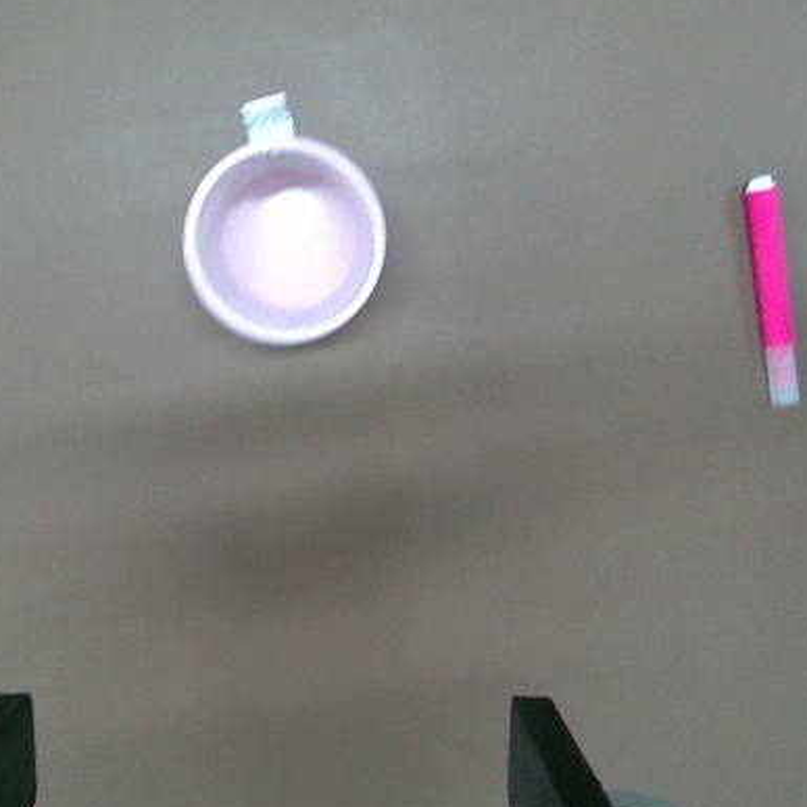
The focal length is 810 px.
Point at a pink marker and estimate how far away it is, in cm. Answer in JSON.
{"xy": [762, 192], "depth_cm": 45.1}
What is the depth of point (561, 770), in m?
0.121
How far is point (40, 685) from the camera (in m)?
0.517
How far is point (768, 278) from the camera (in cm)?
46.2
